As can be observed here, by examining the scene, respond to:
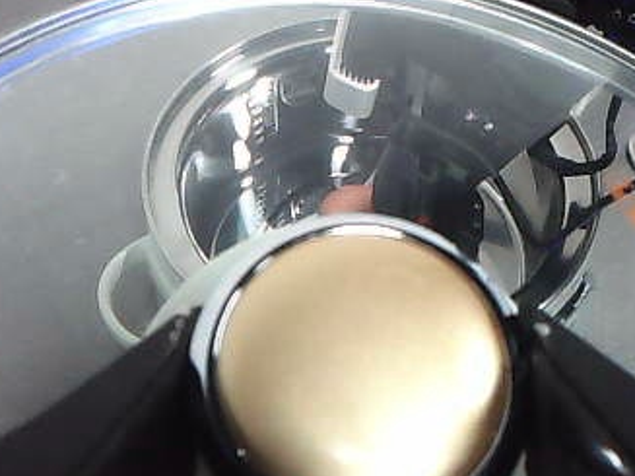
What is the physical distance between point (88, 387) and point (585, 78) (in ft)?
0.470

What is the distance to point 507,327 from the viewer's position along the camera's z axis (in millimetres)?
118

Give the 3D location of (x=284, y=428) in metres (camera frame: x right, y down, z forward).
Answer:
(-0.004, 0.022, 0.105)

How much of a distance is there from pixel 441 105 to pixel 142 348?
0.383 ft

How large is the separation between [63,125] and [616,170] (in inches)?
5.03

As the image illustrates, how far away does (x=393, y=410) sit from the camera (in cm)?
10.6

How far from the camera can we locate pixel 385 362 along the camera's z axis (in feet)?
0.354

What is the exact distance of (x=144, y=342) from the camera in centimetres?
11.8

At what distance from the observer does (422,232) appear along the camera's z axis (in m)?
0.119

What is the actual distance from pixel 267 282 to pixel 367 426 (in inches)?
0.87

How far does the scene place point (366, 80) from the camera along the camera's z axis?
0.207 metres

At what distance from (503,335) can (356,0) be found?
0.363 feet

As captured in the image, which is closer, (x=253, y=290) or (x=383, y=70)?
(x=253, y=290)

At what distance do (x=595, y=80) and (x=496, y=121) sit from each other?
0.025 m

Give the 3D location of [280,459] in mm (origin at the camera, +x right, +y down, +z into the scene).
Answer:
(-4, 25, 104)

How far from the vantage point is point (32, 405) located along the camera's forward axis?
19.5 cm

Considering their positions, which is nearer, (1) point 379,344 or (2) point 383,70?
(1) point 379,344

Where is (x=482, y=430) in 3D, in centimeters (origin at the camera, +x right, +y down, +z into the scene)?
(1.9, 2.2, 10.5)

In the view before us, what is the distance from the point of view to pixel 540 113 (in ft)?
0.684

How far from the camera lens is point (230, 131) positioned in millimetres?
206
